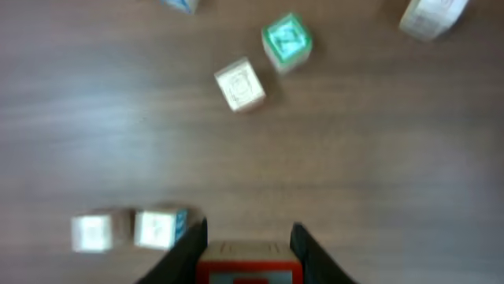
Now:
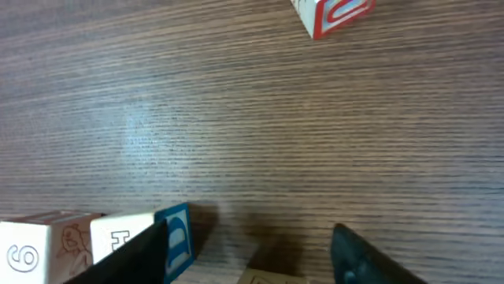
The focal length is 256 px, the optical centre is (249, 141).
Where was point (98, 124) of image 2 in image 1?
[118, 155]
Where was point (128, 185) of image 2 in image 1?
[140, 190]
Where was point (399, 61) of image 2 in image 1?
[279, 123]
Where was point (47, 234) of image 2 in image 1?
[104, 219]
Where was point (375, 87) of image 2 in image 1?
[268, 136]
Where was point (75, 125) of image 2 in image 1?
[102, 156]
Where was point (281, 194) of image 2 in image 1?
[224, 191]
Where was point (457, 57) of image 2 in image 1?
[304, 122]
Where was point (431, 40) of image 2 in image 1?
[293, 113]
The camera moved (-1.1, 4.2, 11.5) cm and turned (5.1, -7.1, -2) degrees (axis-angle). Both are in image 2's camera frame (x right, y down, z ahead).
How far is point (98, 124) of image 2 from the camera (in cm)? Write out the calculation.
Same point in image 1: (118, 155)
Lens distortion: small
Corrected for the turn = (118, 155) rotated by (-5.1, 7.1, 2) degrees = (154, 173)
Disparity in x = 154 - 98 = 56 px
Pixels from centre = 154 - 249 = -95 px
Depth = (focal length × move right - pixels from centre × move ahead) / disparity = (256 × (-1.1) - (-95) × 11.5) / 56 = (-281.6 - (-1092.5)) / 56 = 810.9 / 56 = 14.5 cm
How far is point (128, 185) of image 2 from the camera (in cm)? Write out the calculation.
Same point in image 1: (140, 190)
Lens distortion: small
Corrected for the turn = (140, 190) rotated by (-5.1, 7.1, 2) degrees = (172, 208)
Disparity in x = 172 - 128 = 44 px
Pixels from centre = 172 - 249 = -77 px
Depth = (focal length × move right - pixels from centre × move ahead) / disparity = (256 × (-1.1) - (-77) × 11.5) / 44 = (-281.6 - (-885.5)) / 44 = 603.9 / 44 = 13.7 cm
